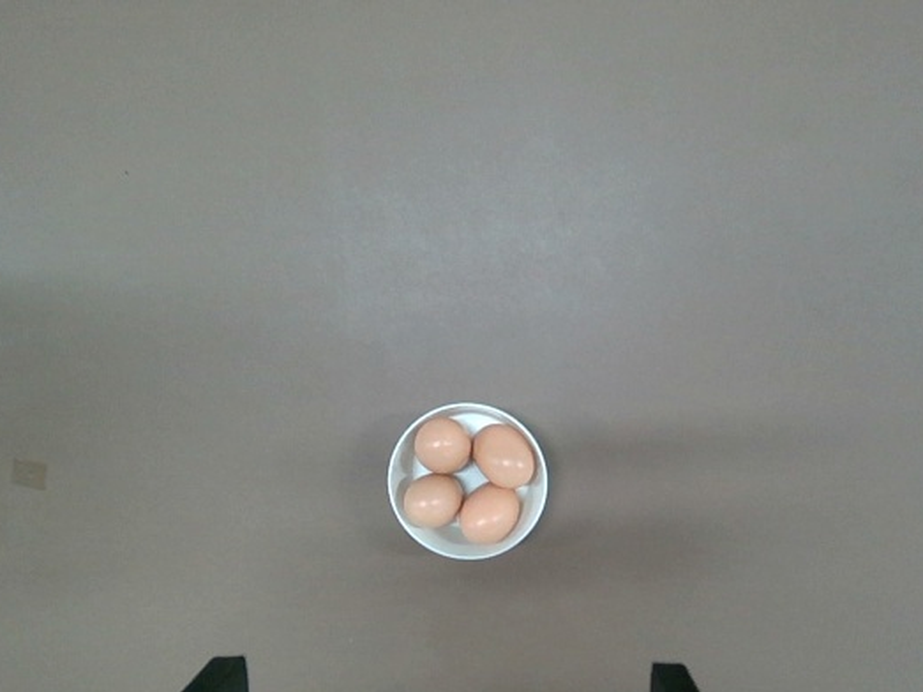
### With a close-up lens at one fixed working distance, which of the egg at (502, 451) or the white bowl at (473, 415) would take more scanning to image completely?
the white bowl

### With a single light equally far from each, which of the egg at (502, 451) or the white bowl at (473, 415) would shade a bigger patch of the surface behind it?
the white bowl

